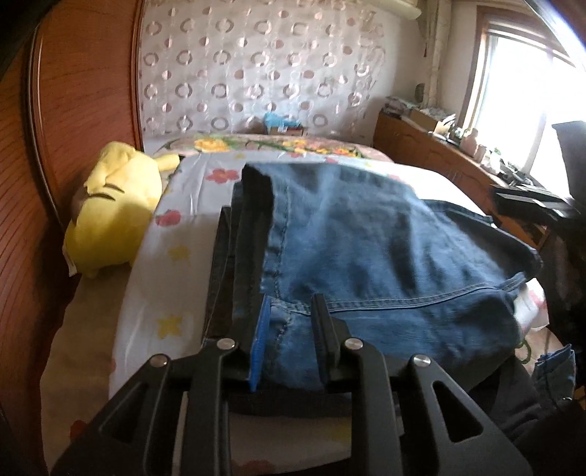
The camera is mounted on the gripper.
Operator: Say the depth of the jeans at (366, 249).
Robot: About 20.0 centimetres.
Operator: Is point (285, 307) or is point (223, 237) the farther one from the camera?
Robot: Farther: point (223, 237)
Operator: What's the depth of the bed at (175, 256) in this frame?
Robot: Approximately 20.6 centimetres.
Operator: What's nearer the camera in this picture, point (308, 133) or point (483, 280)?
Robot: Point (483, 280), I think.
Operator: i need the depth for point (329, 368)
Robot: 6.8 centimetres.
